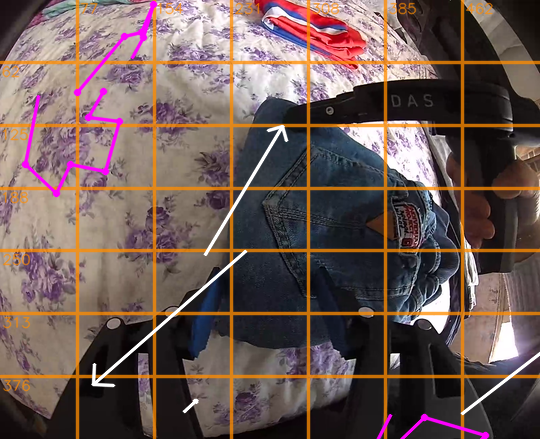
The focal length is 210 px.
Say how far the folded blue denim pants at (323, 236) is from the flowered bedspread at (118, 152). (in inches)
approximately 6.1 in
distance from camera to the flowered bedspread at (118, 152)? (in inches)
approximately 4.5 in
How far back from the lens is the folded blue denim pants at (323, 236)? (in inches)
approximately 4.9 in
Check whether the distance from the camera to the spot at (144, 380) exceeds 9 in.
no
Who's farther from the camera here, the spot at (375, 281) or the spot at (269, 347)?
the spot at (375, 281)
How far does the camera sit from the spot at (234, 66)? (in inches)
approximately 7.2 in
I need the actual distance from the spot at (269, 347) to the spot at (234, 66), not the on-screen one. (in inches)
approximately 10.3 in
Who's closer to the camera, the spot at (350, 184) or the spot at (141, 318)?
the spot at (141, 318)
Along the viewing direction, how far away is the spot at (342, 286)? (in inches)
approximately 4.8 in
